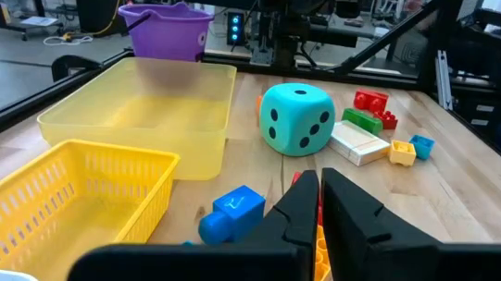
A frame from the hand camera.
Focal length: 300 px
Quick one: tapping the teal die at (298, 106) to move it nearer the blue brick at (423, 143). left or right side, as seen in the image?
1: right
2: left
2
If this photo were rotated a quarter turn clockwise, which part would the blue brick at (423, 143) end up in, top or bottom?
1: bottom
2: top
1
